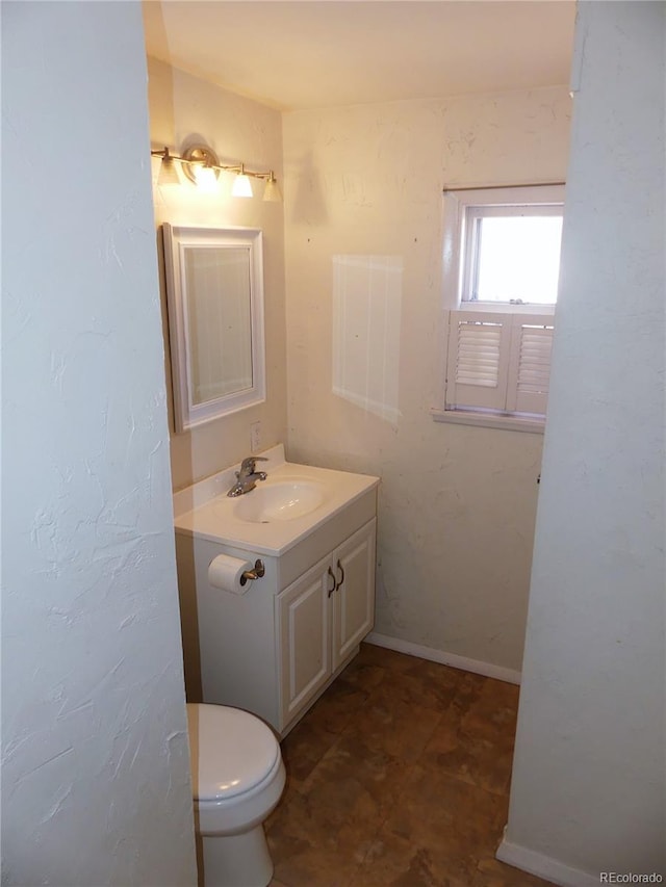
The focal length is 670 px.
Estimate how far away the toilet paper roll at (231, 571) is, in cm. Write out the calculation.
Edge pixels: (208, 566), (250, 566)
True size: about 13.4 cm
Size in pixels = 250 - 208 = 42 px
Distance from the camera = focal length * true size / size in pixels = 670 * 13.4 / 42 = 213.8 cm
